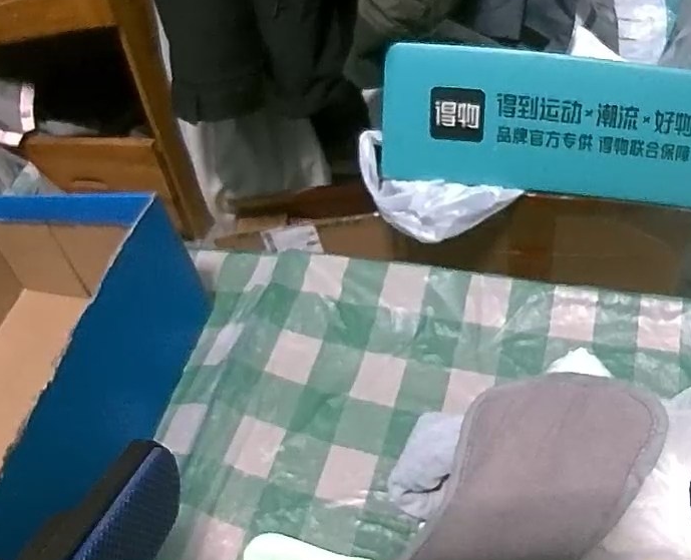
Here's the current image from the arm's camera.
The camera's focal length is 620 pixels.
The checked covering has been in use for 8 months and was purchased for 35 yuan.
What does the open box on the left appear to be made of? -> Cardboard
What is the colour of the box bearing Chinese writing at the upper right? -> Teal
Length of the straight line joining the grey cloth at <501, 551> and point <527, 309>, in cm? -> 21.3
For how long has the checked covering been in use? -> The checked covering has been in use for 8 months.
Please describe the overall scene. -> The photo shows a cluttered indoor area with a checked covering spread across a surface. An open box stands on the left, while a grey item with a rounded end and some soft items lie at the lower right. Dark clothing, wooden furniture and a box with Chinese writing are visible in the background.
